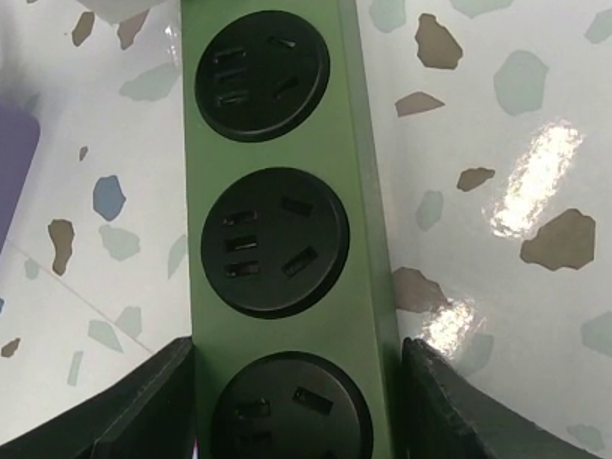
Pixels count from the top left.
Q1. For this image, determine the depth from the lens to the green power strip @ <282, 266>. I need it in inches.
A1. 5.2

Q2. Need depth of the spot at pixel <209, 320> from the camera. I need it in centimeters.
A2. 13.8

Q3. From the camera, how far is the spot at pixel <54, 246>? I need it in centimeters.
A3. 19.6

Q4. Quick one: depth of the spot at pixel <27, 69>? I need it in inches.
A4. 8.7

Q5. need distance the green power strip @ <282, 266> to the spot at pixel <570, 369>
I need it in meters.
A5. 0.075

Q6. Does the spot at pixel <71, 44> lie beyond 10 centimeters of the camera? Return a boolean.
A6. true

